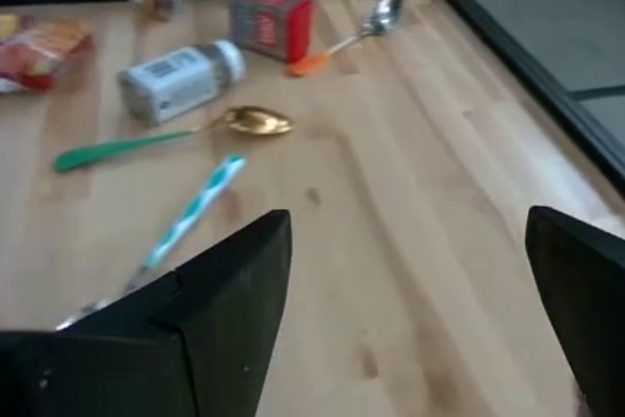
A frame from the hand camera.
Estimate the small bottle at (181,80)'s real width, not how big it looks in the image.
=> roughly 5.4 centimetres
